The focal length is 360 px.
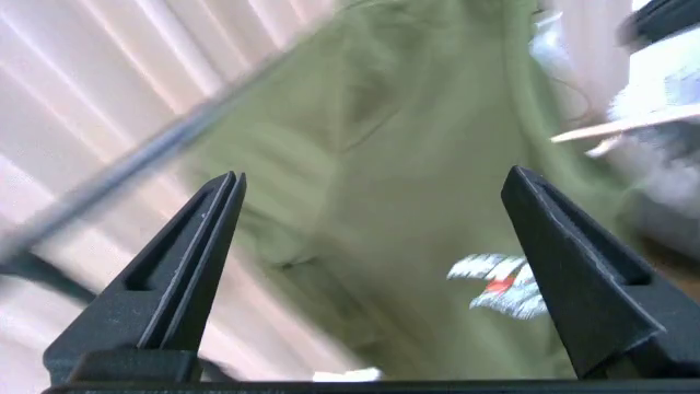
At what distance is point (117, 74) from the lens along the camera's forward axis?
616 mm

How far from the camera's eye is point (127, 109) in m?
0.64

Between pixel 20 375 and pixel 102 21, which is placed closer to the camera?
pixel 102 21

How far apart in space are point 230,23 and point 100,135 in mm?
311

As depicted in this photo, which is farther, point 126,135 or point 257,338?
point 257,338

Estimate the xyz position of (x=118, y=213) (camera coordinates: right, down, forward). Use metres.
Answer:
(-0.451, 0.032, 0.712)

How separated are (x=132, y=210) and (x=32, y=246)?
41.7 cm

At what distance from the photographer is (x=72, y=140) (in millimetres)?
630

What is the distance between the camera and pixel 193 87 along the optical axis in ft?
2.16

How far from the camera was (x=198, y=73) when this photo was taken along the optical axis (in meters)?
0.65

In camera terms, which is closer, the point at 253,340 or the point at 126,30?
the point at 126,30

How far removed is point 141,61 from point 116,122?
119 mm

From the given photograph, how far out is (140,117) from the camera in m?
0.66

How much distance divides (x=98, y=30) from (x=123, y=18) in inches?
1.76

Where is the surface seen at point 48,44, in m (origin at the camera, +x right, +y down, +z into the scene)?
(-0.465, -0.242, 0.560)

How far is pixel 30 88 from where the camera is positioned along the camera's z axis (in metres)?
0.58

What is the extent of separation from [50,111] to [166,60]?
0.21m

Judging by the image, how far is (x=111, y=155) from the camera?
66.3 cm

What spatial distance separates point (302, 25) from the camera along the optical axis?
0.71 meters

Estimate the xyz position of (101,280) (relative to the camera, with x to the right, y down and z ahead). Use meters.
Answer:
(-0.511, 0.175, 0.748)

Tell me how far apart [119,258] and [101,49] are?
16.19 inches
